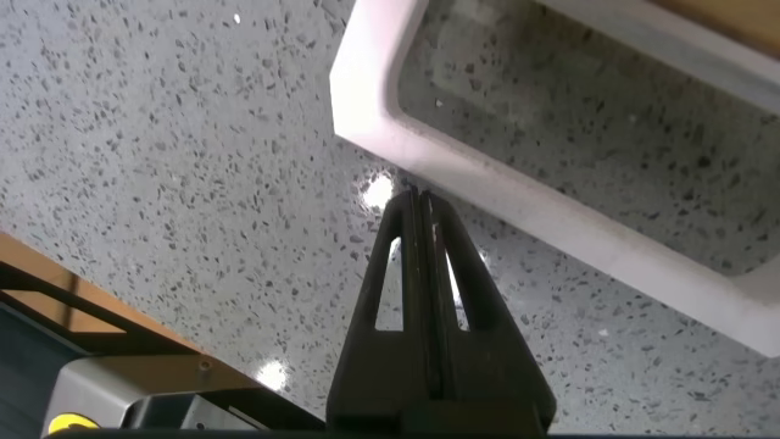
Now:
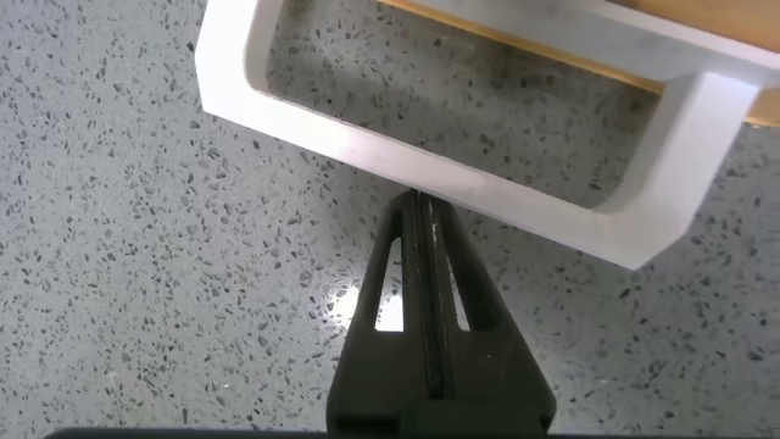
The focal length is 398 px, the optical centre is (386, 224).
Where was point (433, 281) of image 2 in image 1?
on the gripper
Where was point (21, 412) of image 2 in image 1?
[148, 54]
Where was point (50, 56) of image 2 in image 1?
out of view
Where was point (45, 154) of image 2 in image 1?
out of view
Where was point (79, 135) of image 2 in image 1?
out of view
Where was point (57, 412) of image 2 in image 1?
[196, 55]
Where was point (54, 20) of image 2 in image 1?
out of view
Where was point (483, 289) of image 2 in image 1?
on the gripper
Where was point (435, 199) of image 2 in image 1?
on the gripper
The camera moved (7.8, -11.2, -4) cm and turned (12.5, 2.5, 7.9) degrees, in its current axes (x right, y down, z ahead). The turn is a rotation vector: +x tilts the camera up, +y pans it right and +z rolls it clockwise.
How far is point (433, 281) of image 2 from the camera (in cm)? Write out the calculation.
Match in image 1: it moves with the camera, so can't triangulate
Depth by eye ≈ 8.5 cm
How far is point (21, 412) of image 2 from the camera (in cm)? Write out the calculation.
Match in image 1: (148, 54)
Lens distortion: small
Corrected for the turn = (148, 54) rotated by (-12.5, -2.5, -7.9) degrees = (124, 179)
Parallax in y = 179 - 412 = -233 px
Pixels from centre = 179 - 224 = -45 px
Depth = (focal length * move down - pixels from centre * move ahead) / parallax = (398 * (-11.2) - (-45) * (-4)) / (-233) = (-4457.6 - 180) / (-233) = -4637.6 / (-233) = 19.9 cm
